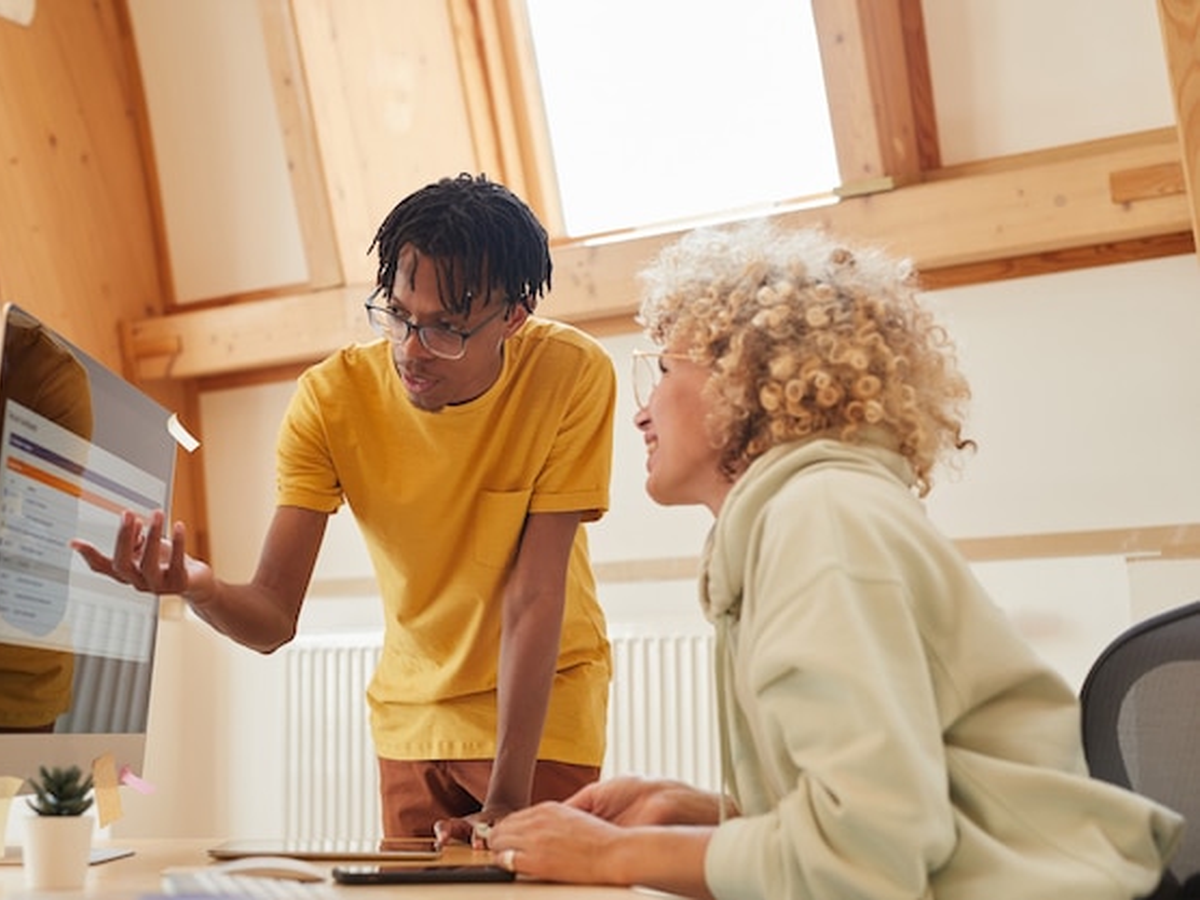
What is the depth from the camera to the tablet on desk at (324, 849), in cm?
164.0
